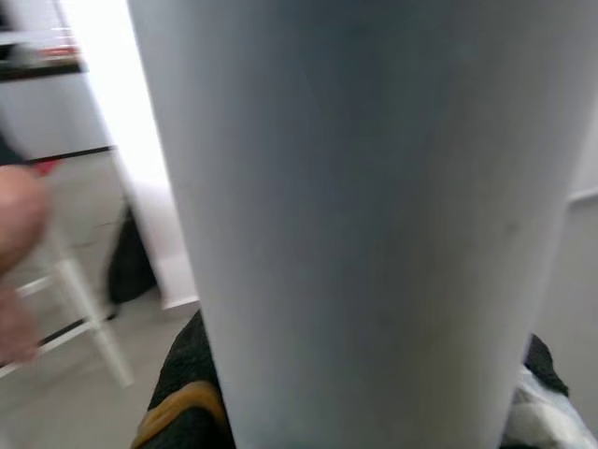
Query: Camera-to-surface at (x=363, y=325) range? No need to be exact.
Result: Around 6 cm.
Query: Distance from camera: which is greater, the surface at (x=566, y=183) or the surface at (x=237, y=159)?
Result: That's the surface at (x=237, y=159).
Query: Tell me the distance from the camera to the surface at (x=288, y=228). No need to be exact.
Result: It's 8 cm away.
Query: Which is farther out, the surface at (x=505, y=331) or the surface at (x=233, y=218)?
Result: Farther: the surface at (x=233, y=218)
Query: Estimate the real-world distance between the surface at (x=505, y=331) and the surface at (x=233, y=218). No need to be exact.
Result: The distance is about 6 cm.
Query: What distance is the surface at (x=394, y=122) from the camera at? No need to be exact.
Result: Maybe 7 cm.
